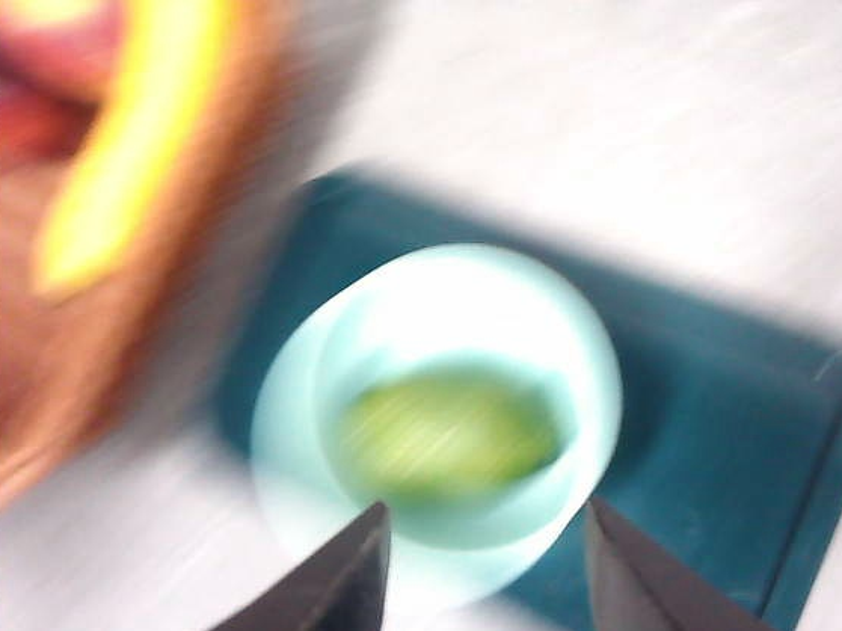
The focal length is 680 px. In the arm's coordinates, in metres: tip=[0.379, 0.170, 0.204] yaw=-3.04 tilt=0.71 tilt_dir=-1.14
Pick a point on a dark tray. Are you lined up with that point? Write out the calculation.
Dark tray: at (749, 418)
Going straight down, the gripper lands at: (592, 549)
Offset right in the picture ≈ 0.065 m
Offset up in the picture ≈ 0.052 m
Picture right, in the arm's axes = (cos(yaw), sin(yaw)) = (cos(-3.04), sin(-3.04)) = (-0.995, -0.101)
Picture up, in the arm's axes = (-sin(yaw), cos(yaw)) = (0.101, -0.995)
Move = offset right * picture right + offset up * picture up = 0.065 * (-0.995, -0.101) + 0.052 * (0.101, -0.995) = (-0.059, -0.058) m
New position = tip + move = (0.379, 0.170) + (-0.059, -0.058) = (0.320, 0.112) m
Length of the move = sqrt((-0.059)^2 + (-0.058)^2) = 0.083 m
Lined up (within 0.02 m)? 0.083 >= 0.02, so no
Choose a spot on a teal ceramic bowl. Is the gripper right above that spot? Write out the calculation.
Teal ceramic bowl: at (453, 302)
Going straight down, the gripper lands at: (592, 549)
Offset right in the picture ≈ -0.044 m
Offset up in the picture ≈ 0.091 m
Picture right, in the arm's axes = (cos(yaw), sin(yaw)) = (cos(-3.04), sin(-3.04)) = (-0.995, -0.101)
Picture up, in the arm's axes = (-sin(yaw), cos(yaw)) = (0.101, -0.995)
Move = offset right * picture right + offset up * picture up = -0.044 * (-0.995, -0.101) + 0.091 * (0.101, -0.995) = (0.053, -0.086) m
New position = tip + move = (0.379, 0.170) + (0.053, -0.086) = (0.432, 0.084) m
Length of the move = sqrt(0.053^2 + (-0.086)^2) = 0.101 m
Lined up (within 0.02 m)? 0.101 >= 0.02, so no
